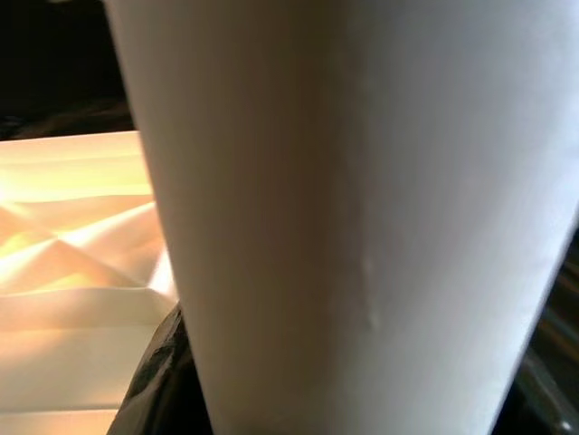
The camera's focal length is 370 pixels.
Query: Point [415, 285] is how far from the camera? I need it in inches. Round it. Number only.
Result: 2
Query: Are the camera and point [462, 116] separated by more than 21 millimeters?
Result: Yes.
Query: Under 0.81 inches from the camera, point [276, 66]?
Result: No.
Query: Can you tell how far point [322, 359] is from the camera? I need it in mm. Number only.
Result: 58
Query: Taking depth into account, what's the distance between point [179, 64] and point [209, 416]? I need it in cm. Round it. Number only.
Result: 6
